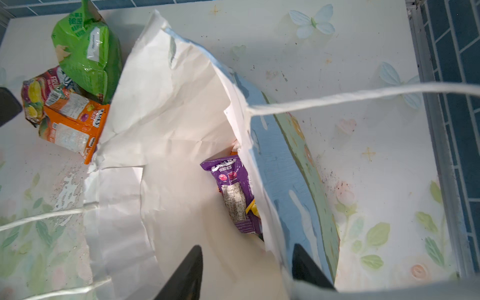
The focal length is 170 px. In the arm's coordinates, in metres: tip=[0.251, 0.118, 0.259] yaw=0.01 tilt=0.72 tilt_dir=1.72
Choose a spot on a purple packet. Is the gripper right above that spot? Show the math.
Purple packet: pixel (227, 169)
Where the gripper would land: (257, 215)
Offset right in the image ≈ -0.047 m
Offset up in the image ≈ 0.074 m
Image right, in the arm's axes = (cos(yaw), sin(yaw)) = (cos(0.01), sin(0.01)) = (1.000, 0.010)
Image up, in the arm's axes = (-sin(yaw), cos(yaw)) = (-0.010, 1.000)
Move = offset right · image right + offset up · image up = -0.047 · (1.000, 0.010) + 0.074 · (-0.010, 1.000) = (-0.048, 0.074) m
Target = tip + move = (0.251, 0.118) + (-0.048, 0.074) = (0.203, 0.192) m
Distance to move = √((-0.048)² + 0.074²) = 0.088 m
Lined up (within 0.02 m)? 0.088 ≥ 0.02, so no
